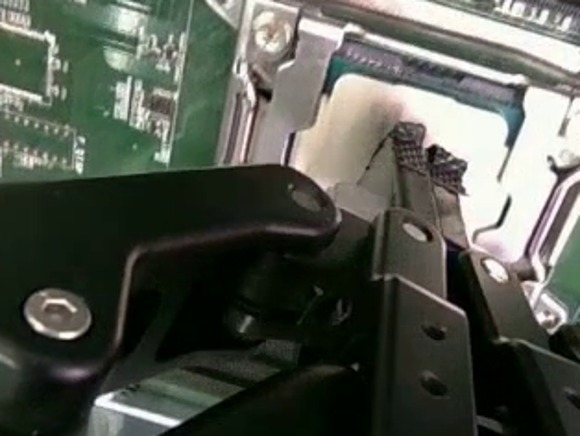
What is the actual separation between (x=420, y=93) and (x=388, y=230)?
4.8 centimetres

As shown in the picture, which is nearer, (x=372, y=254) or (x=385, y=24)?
(x=372, y=254)

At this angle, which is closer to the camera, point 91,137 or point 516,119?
point 516,119

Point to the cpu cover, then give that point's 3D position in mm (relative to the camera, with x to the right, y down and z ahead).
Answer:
[272, 52], at (-3, -35, 157)

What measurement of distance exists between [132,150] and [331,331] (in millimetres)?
92

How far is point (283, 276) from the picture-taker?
0.108 metres

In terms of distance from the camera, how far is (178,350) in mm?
102

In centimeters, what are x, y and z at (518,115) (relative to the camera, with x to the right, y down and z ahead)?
(4.9, -2.2, 15.3)

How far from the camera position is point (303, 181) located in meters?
0.117

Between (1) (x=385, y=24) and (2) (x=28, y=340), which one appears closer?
(2) (x=28, y=340)

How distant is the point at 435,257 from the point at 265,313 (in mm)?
28

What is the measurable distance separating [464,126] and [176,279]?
0.273 feet

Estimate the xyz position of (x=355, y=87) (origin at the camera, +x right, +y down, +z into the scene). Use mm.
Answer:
(14, -27, 155)

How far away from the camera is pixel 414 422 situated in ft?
0.240

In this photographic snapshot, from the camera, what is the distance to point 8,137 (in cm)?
18.8

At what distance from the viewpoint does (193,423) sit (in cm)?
7.4

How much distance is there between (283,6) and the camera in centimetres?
15.2

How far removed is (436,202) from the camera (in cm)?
14.0
